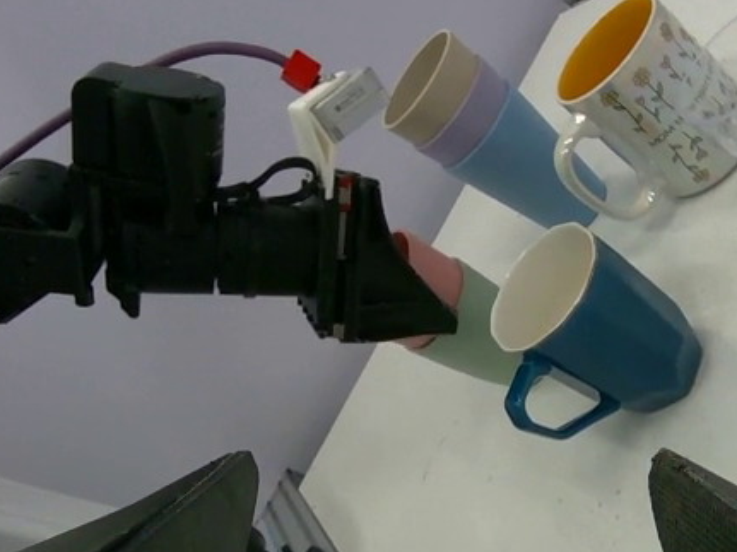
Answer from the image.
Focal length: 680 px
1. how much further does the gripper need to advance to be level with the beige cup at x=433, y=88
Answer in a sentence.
For the fingertips to be even with the beige cup at x=433, y=88, the arm must advance 37.9 cm.
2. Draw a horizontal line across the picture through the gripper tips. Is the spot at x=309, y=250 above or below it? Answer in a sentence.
The spot at x=309, y=250 appears above the gripper tips in the picture.
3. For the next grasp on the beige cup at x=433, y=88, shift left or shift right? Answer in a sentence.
The beige cup at x=433, y=88 is positioned to the gripper's left.
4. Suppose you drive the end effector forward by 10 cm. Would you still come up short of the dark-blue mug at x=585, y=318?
Yes.
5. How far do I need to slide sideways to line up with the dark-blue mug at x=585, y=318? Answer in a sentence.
The side-to-side move that centers the gripper on the dark-blue mug at x=585, y=318 is 6.8 cm to the right.
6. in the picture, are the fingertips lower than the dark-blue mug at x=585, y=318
Yes.
